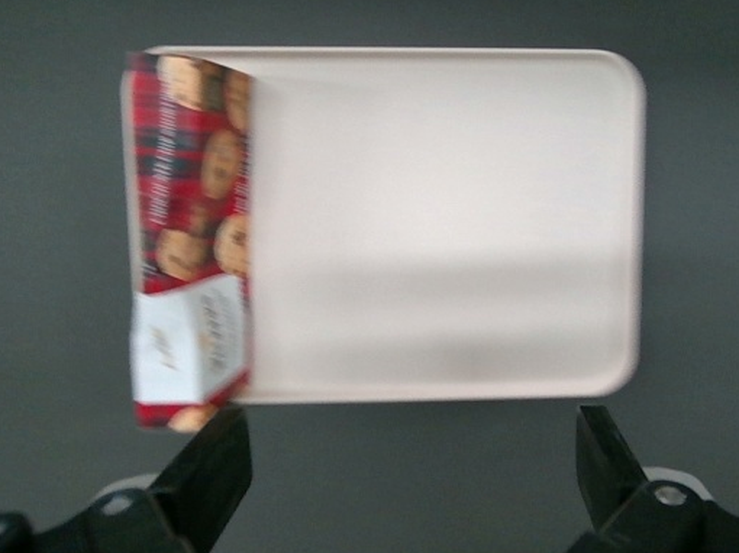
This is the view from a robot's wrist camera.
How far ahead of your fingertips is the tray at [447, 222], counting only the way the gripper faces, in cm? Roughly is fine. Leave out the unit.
27

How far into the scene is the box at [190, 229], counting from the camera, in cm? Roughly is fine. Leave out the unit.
37

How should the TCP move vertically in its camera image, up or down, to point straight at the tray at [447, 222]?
up

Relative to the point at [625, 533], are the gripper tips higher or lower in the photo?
higher

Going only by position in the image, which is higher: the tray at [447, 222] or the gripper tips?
the tray at [447, 222]

